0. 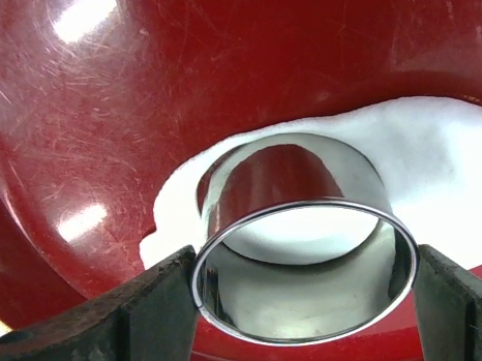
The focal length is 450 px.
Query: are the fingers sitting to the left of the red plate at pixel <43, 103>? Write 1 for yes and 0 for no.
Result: 0
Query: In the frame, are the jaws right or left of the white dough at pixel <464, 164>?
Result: Left
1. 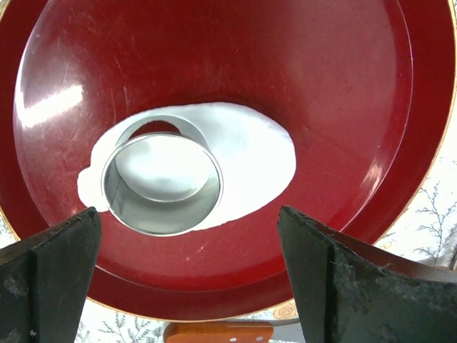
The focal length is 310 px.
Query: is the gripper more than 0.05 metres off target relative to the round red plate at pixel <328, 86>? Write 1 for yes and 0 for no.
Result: 1
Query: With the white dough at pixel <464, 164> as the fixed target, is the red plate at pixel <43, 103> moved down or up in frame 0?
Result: Down
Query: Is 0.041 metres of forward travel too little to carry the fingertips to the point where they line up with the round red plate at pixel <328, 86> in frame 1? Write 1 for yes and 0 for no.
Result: 1
